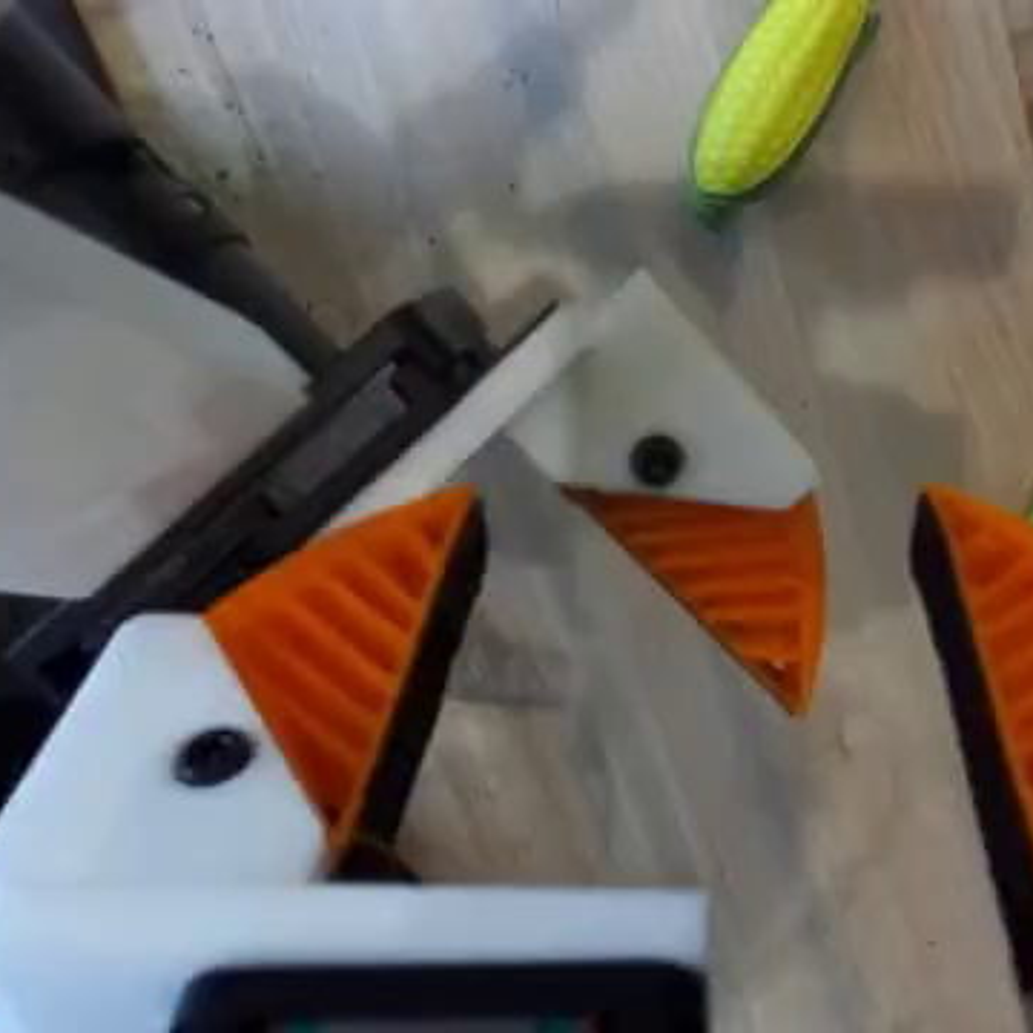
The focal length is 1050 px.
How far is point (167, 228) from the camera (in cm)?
19.4
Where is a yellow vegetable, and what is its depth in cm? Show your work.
Position in the image: (773, 93)
Edge pixels: (720, 70), (816, 122)
Span in pixels = √((816 − 720)² + (122 − 70)²) = 109 px
Real span ≈ 3.4 cm
Distance = focal length × real span ÷ span in pixels = 1050 × 3.4 ÷ 109 = 32.8 cm
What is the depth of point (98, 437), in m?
0.16
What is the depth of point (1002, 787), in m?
0.12
